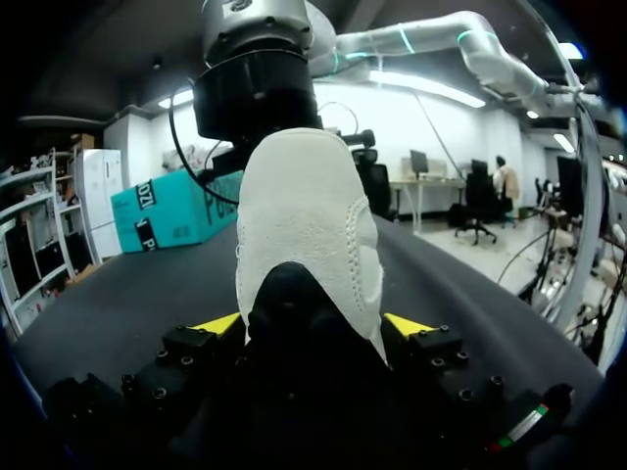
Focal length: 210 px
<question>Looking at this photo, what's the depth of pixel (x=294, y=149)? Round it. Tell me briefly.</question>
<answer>From the viewpoint of this photo, pixel (x=294, y=149) is 3 inches away.</answer>
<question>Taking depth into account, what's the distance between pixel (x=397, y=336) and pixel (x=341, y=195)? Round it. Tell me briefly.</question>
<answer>distance from pixel (x=397, y=336) to pixel (x=341, y=195) is roughly 3 inches</answer>
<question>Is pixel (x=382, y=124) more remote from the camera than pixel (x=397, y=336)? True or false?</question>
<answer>true</answer>
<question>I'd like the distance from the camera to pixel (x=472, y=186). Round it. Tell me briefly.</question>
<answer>The camera is separated from pixel (x=472, y=186) by 90 inches.</answer>
